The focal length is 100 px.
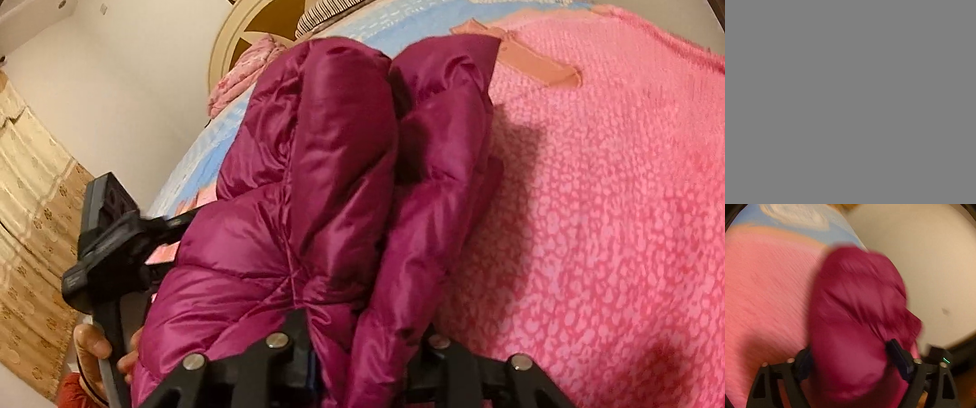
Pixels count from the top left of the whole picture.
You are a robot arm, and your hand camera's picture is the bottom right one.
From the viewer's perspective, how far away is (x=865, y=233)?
55.01 inches

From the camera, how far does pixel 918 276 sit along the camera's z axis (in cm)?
104.8

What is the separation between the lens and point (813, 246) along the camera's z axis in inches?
7.80

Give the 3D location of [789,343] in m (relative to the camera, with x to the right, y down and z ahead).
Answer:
(-0.064, 0.038, 0.088)

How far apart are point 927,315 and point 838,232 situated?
4.253 feet

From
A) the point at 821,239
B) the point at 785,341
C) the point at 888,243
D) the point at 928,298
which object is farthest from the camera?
the point at 888,243

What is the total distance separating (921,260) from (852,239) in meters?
1.06

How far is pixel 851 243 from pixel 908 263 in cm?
104.7

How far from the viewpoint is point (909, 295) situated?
45.53 inches

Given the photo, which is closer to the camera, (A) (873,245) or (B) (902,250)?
(B) (902,250)

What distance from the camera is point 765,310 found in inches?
3.20

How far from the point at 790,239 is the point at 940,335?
159.9 centimetres

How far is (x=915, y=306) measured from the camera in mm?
1121

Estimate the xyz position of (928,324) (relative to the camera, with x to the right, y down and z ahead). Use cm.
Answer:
(100.8, 22.2, 102.3)

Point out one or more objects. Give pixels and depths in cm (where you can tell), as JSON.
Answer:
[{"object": "jacket", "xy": [857, 306]}, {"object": "cream wall", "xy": [927, 264], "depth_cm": 94.7}]

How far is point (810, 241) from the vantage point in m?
0.20

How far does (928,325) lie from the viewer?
1030mm

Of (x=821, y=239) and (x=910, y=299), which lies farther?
(x=910, y=299)
